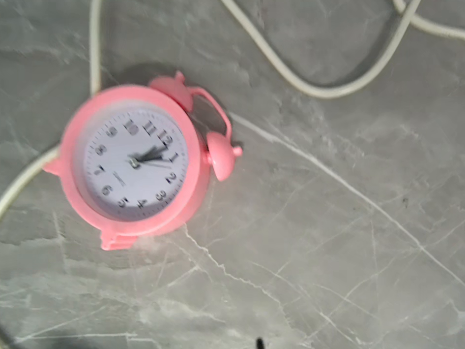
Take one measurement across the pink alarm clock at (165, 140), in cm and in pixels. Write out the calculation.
True size ≈ 13.3 cm
Edges: (72, 207), (218, 103)
Size in pixels = √((218 − 72)² + (207 − 103)²) = 179 px
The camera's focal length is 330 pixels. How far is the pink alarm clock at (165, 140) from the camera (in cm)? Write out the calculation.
Depth = focal length × true size / size in pixels = 330 × 13.3 / 179 = 24.5 cm
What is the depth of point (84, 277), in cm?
26.8
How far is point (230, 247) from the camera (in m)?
0.27
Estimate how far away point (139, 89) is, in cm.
23.4
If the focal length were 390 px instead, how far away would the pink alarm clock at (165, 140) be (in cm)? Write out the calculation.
Depth = focal length × true size / size in pixels = 390 × 13.3 / 179 = 29.0 cm
